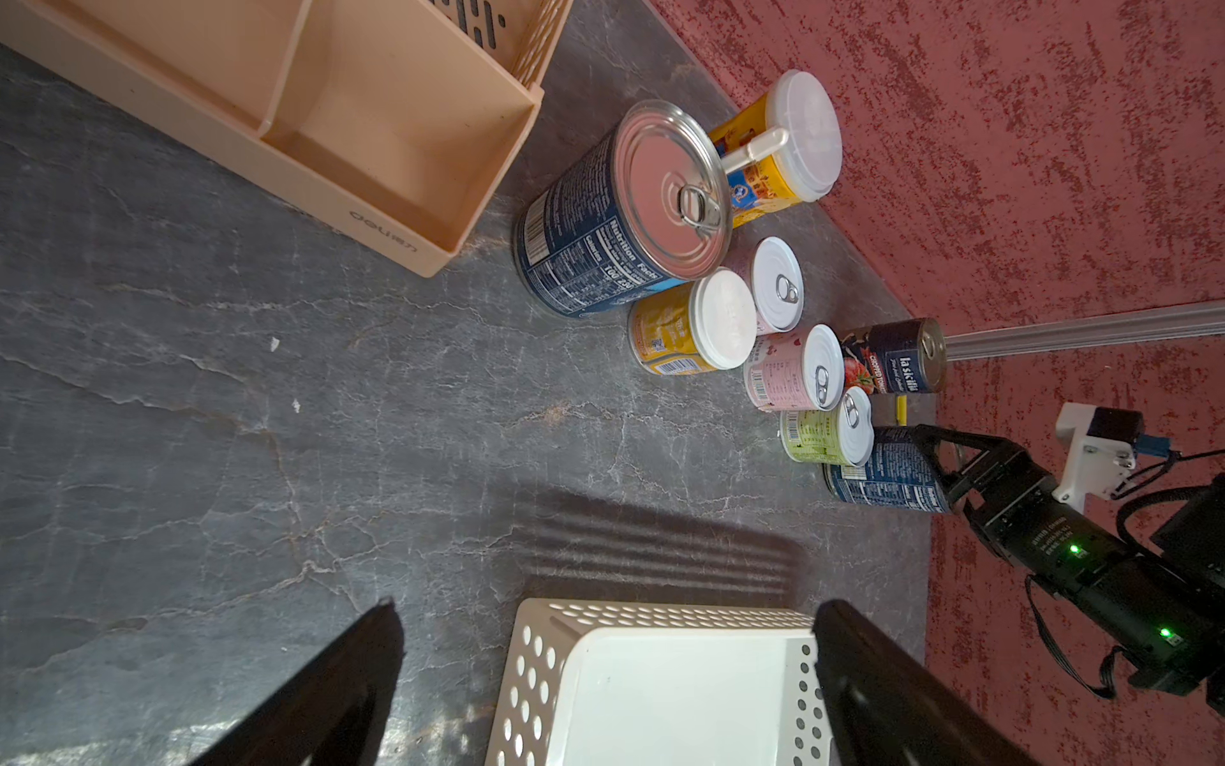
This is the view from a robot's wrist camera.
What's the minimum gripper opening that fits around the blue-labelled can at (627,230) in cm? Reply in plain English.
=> Just about 8.0 cm.
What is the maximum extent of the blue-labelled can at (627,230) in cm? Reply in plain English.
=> Around 13.0 cm, longest side.
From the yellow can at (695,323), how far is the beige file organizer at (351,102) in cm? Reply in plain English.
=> It comes to 22.3 cm.
